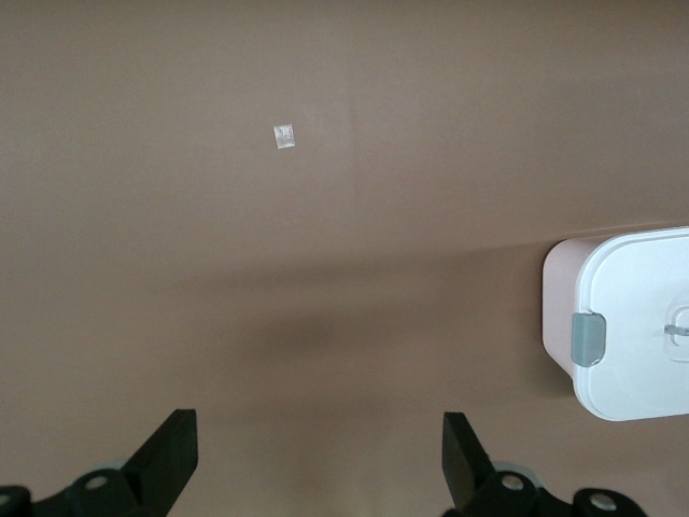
Q1. What distance separates the box seen at (634, 322) from the camera? Reply in plain English.
A1. The camera is separated from the box seen at (634, 322) by 49.0 centimeters.

Q2. Could you work out the distance between the box seen at (634, 322) and the small pale scrap seen at (284, 136)? Reply in plain English.
A2. Going straight from the box seen at (634, 322) to the small pale scrap seen at (284, 136) covers 49.4 centimeters.

Q3. Give me the depth of the spot at (473, 83). Reply in plain English.
A3. The distance from the camera to the spot at (473, 83) is 56.1 centimeters.

